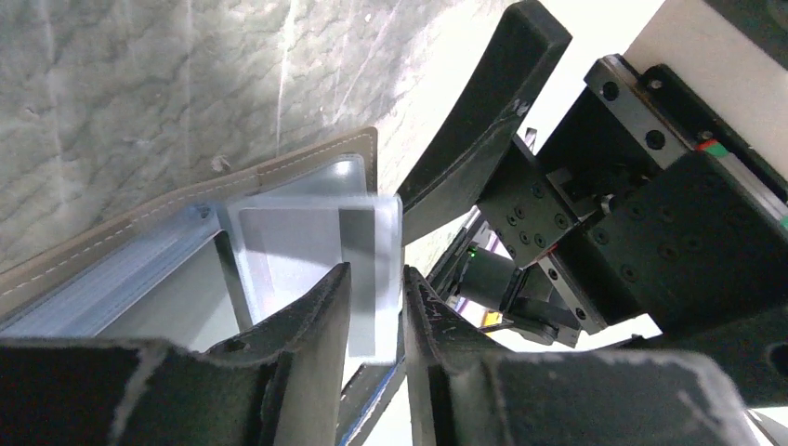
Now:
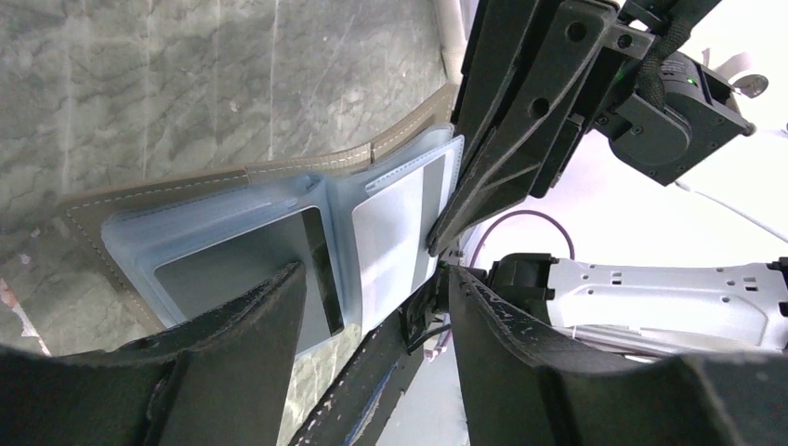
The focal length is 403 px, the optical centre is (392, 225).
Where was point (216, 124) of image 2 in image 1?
[189, 199]
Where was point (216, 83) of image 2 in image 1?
[189, 140]
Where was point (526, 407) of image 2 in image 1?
on the gripper
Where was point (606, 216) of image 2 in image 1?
hidden
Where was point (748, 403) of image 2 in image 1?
on the gripper
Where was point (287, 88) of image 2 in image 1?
[303, 110]
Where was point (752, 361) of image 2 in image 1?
on the gripper
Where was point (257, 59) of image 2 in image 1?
[258, 81]
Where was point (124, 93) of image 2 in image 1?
[18, 213]
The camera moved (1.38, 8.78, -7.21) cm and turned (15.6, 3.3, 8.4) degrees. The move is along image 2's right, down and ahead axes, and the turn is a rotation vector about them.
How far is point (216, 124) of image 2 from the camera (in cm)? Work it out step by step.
Same point in image 1: (189, 199)
Lens distortion: small
Without the rotation = (189, 199) rotated by (-15.6, -3.3, -8.4) degrees = (159, 345)
Disparity in y = 345 − 124 = 221 px
Pixels from centre = 345 − 225 = 120 px
Depth = (focal length × move down − pixels from centre × move ahead) ÷ disparity = (403 × 8.78 − 120 × (-7.21)) ÷ 221 = (3538.34 − (-865.2)) ÷ 221 = 4403.54 ÷ 221 = 19.9 cm
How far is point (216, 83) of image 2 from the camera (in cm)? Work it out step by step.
Same point in image 1: (189, 140)
Lens distortion: small
Without the rotation = (189, 140) rotated by (-15.6, -3.3, -8.4) degrees = (159, 283)
Disparity in y = 283 − 83 = 200 px
Pixels from centre = 283 − 225 = 58 px
Depth = (focal length × move down − pixels from centre × move ahead) ÷ disparity = (403 × 8.78 − 58 × (-7.21)) ÷ 200 = (3538.34 − (-418.18)) ÷ 200 = 3956.52 ÷ 200 = 19.8 cm
